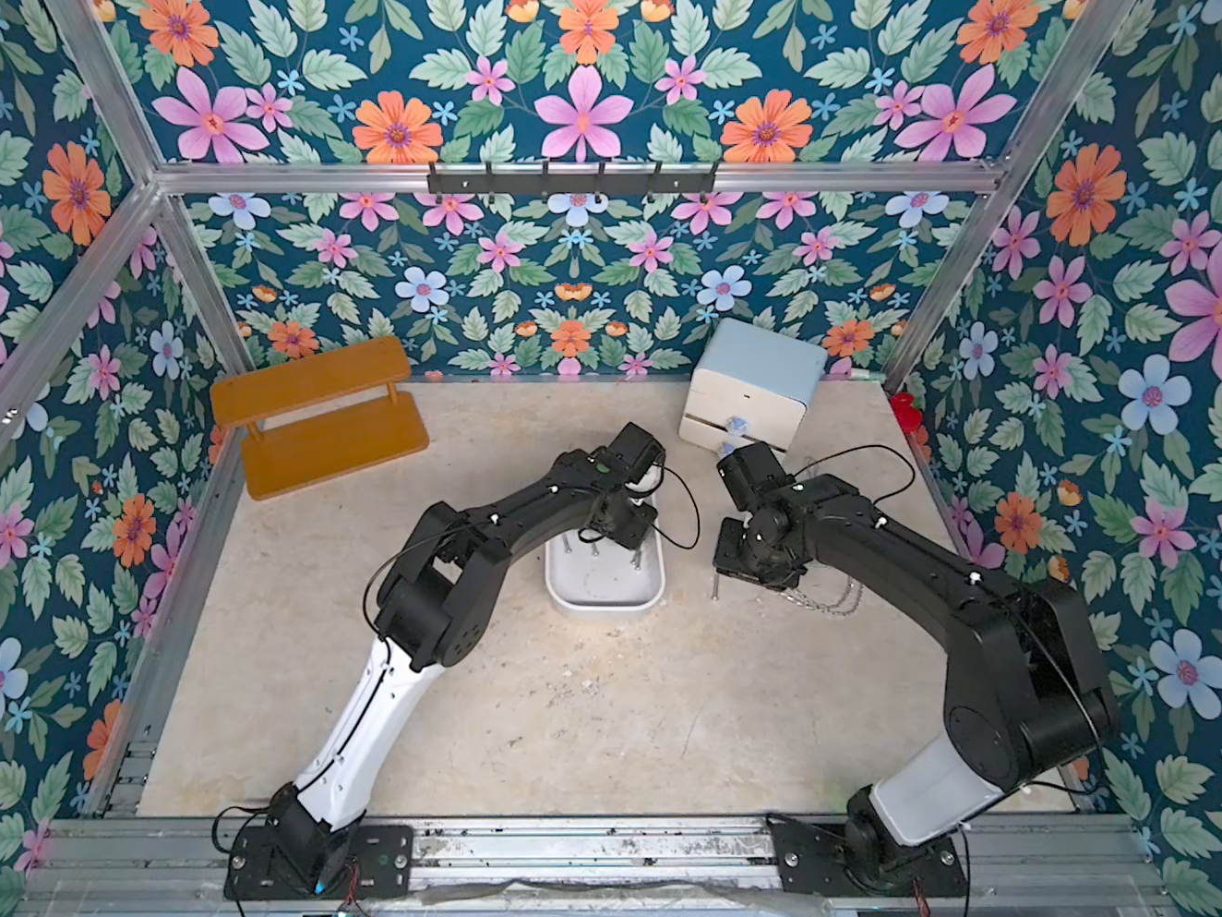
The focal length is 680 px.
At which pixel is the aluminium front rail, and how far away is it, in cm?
(1077, 885), 74.9 cm
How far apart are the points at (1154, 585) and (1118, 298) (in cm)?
33.0
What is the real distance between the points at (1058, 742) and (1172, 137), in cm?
67.8
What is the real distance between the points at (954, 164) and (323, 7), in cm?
85.8
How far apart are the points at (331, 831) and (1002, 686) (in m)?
0.579
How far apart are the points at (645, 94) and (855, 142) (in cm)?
30.5
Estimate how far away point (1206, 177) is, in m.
0.689
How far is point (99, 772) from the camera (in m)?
0.861
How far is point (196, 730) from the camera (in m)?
0.844
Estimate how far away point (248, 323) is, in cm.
117.4
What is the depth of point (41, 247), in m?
0.775
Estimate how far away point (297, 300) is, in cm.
113.5
